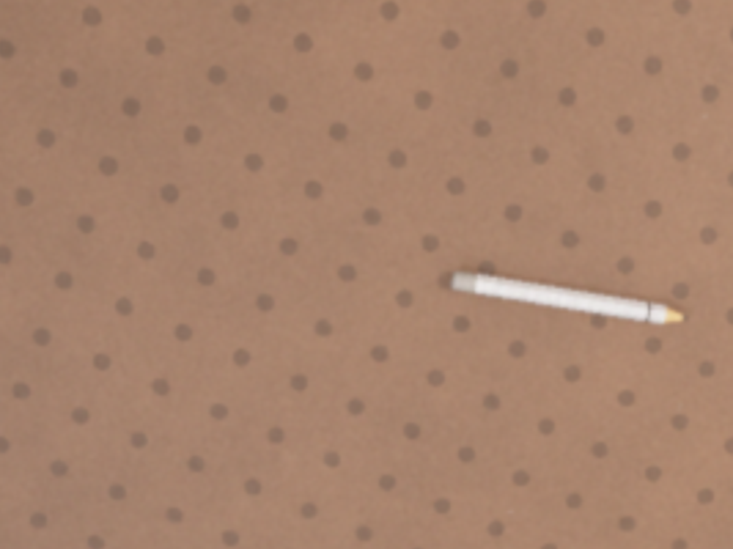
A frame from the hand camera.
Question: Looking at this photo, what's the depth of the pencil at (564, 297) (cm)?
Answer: ~43.2 centimeters

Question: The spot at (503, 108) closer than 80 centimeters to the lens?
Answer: yes

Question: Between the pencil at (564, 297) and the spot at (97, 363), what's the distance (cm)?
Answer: ~20.4 centimeters

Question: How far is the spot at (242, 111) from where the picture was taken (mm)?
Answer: ~445 millimeters

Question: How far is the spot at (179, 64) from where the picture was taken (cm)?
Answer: ~44.5 centimeters

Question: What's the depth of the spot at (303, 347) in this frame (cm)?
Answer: ~45.9 centimeters

